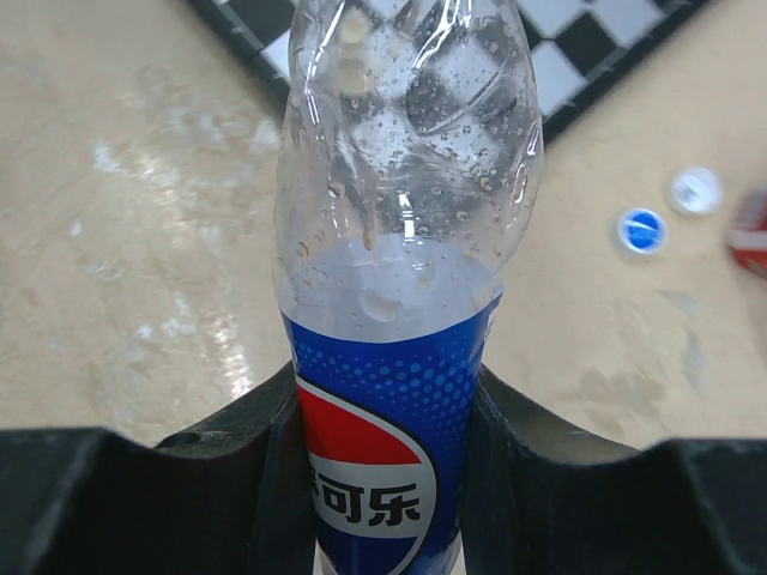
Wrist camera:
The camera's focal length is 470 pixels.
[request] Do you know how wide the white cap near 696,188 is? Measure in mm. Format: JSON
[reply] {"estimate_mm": 32}
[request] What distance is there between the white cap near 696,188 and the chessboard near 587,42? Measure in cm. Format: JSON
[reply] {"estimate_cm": 12.0}
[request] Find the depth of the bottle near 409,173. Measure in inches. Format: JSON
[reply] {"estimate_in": 3.1}
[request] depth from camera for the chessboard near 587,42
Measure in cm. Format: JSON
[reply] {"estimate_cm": 29.7}
